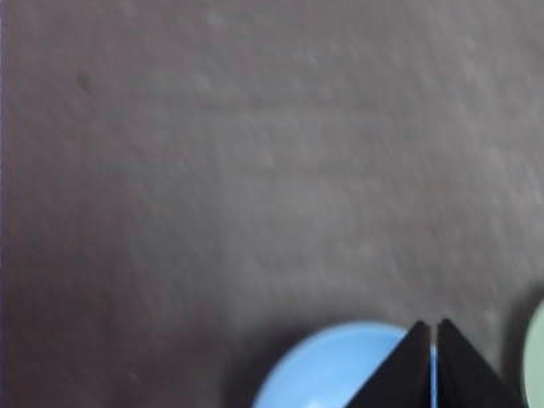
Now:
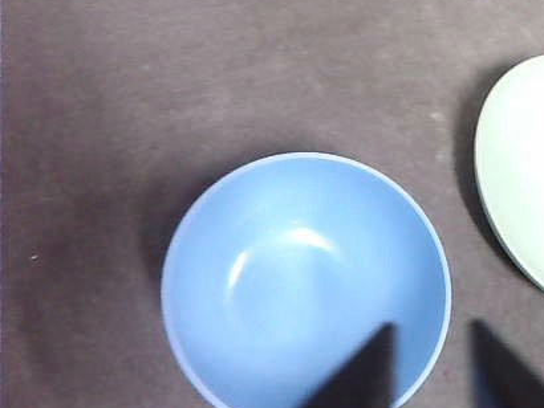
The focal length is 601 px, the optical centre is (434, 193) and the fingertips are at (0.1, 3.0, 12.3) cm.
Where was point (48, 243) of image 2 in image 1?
[147, 367]
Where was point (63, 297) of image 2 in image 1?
out of view
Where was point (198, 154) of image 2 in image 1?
[288, 312]
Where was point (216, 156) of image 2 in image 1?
[303, 316]
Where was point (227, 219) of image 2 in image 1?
[309, 377]
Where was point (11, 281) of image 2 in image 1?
[108, 394]
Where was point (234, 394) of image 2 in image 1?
out of view
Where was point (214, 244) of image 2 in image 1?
[293, 397]
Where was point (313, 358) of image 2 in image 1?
out of view
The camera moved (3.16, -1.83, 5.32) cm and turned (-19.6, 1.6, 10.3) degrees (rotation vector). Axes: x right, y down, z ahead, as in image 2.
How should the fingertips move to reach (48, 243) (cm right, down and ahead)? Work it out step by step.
Same point in image 1: (147, 367)
Lens distortion: small
With the camera's turn undone = (147, 367) rotated by (19.6, -1.6, -10.3) degrees = (158, 206)
Shift in x = 158 - 48 = 110 px
Pixels from centre = 158 - 434 = -276 px
Depth = (focal length * move right - pixels from centre * move ahead) / shift = (601 * 3.16 - (-276) * 5.32) / 110 = (1899.16 - (-1468.32)) / 110 = 3367.48 / 110 = 30.6 cm
Right of the camera: about -19.5 cm
Down from the camera: about 2.5 cm
Offset = (right, down, depth) - fingertips = (-19.5, 2.5, 30.6) - (0.1, 3.0, 12.3) = (-19.6, -0.5, 18.3) cm
Between the fingers? no
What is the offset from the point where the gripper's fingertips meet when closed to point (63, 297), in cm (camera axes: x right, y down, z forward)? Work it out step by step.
Same point in image 1: out of view, so can't triangulate
Depth by eye: about 29.2 cm
Right of the camera = (x - centre x) * depth / focal length = (63 - 434) * 29.2 / 601 = -18.0 cm
Down from the camera = (y - centre y) * depth / focal length = (297 - 193) * 29.2 / 601 = 5.1 cm
Offset = (right, down, depth) - fingertips = (-18.0, 5.1, 29.2) - (0.1, 3.0, 12.3) = (-18.1, 2.1, 16.9) cm
Between the fingers? no
